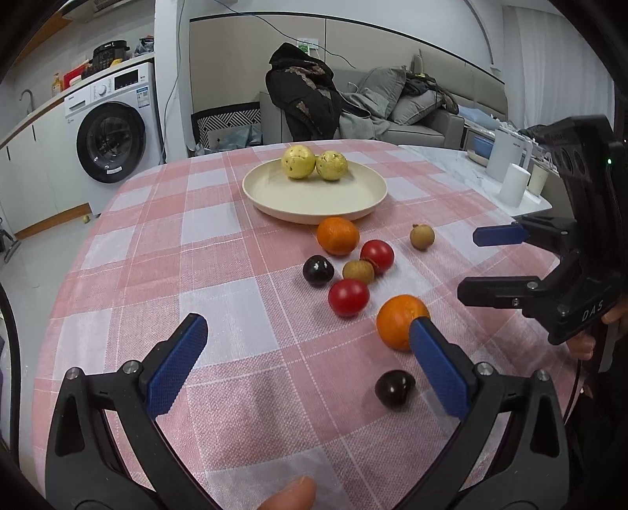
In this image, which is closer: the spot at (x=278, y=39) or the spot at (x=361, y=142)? The spot at (x=361, y=142).
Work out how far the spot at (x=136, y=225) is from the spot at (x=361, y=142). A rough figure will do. 0.56m.
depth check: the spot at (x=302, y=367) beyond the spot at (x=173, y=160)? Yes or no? No.
